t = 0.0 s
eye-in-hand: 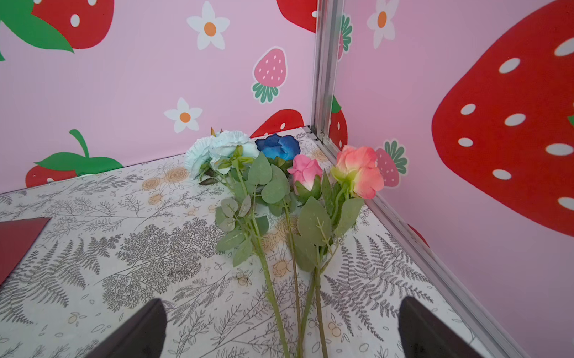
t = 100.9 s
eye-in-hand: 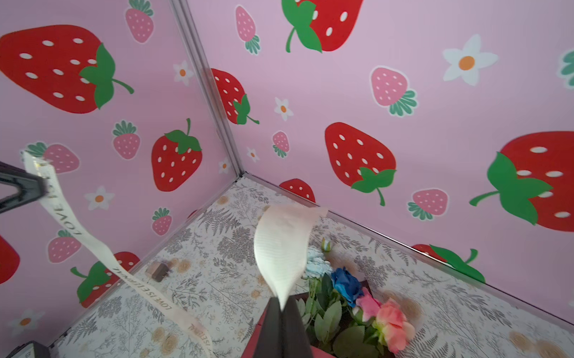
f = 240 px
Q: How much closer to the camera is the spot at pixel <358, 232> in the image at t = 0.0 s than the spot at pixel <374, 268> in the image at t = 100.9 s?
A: 257 mm.
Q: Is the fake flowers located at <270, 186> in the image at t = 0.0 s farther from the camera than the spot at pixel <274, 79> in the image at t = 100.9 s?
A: No.
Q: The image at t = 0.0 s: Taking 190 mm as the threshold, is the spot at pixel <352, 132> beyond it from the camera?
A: Yes.
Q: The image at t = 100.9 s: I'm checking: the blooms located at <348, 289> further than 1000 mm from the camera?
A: No.
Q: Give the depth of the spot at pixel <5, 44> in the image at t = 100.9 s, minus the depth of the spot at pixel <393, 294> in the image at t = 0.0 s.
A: 161 mm.
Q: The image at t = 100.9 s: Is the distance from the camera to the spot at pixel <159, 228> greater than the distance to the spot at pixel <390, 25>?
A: Yes.
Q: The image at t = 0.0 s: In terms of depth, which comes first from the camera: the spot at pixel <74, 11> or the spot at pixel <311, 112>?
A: The spot at pixel <74, 11>.
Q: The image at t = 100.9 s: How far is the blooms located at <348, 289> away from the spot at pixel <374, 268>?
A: 132 mm.
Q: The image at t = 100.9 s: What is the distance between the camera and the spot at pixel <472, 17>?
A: 313 mm.
